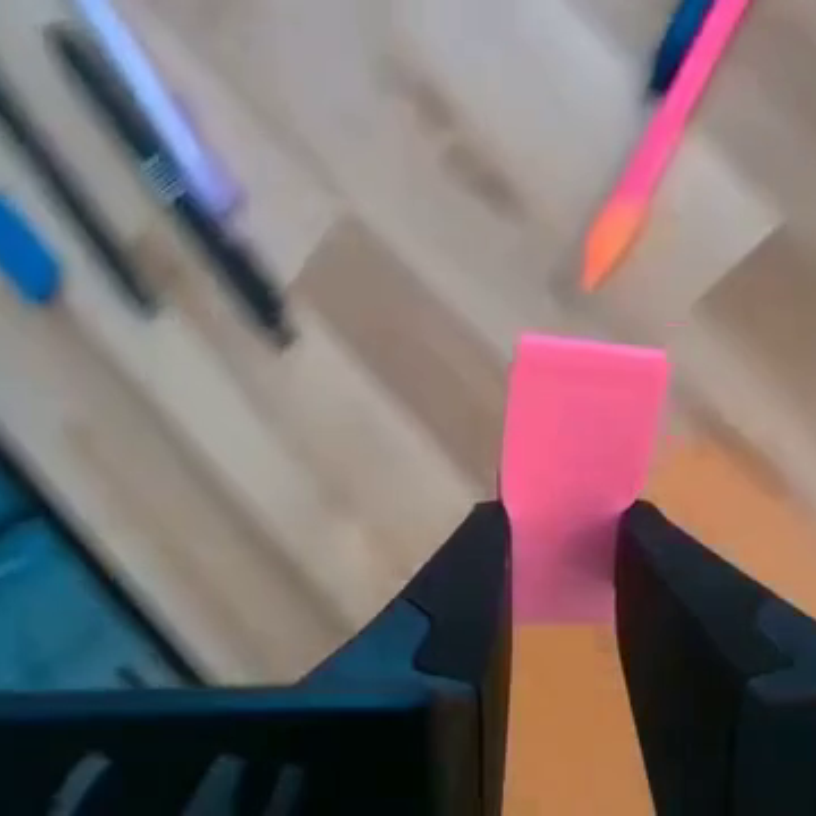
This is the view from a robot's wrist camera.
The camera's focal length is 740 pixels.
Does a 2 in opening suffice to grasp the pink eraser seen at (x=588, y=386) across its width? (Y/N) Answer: Y
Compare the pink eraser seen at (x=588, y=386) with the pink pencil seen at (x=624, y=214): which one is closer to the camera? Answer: pink eraser
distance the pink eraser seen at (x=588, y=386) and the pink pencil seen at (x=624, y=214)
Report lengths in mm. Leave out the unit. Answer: 123
